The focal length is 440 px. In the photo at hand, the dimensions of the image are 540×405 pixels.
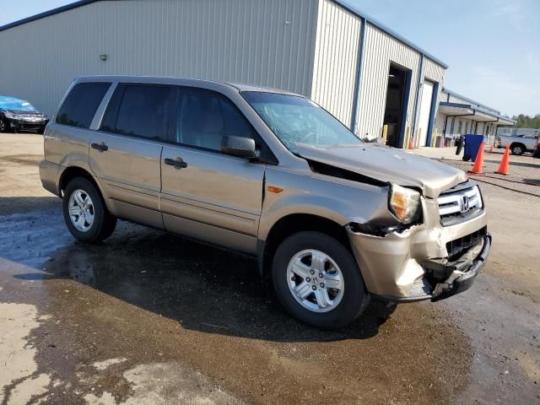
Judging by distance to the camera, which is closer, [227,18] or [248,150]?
[248,150]

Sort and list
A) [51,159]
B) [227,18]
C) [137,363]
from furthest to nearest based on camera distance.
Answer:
[227,18] → [51,159] → [137,363]

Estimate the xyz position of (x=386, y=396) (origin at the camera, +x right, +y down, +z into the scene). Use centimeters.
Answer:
(72, 120, 273)

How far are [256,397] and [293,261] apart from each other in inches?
45.9

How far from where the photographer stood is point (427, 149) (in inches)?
1125

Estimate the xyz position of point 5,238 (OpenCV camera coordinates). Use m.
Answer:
(-3.13, 0.42, 5.23)

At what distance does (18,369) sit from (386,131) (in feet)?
76.0

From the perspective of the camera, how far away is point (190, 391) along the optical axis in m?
2.64

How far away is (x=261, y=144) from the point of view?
370 centimetres

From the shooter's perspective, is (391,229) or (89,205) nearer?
(391,229)

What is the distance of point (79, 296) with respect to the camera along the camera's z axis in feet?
12.6

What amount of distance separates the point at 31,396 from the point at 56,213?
4.59 meters

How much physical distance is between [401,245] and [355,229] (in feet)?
1.08

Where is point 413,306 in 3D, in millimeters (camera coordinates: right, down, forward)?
(1326, 966, 4094)

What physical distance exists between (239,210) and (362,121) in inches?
654

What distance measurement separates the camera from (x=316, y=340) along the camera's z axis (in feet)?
10.9

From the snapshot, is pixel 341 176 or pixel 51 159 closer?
pixel 341 176

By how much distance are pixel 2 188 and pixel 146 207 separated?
5043mm

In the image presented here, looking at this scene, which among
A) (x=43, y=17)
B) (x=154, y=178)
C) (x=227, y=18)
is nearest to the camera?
(x=154, y=178)

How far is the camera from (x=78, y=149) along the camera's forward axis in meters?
4.96

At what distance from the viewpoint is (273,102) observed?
167 inches

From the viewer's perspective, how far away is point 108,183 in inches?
187

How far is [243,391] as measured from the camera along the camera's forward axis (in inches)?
106
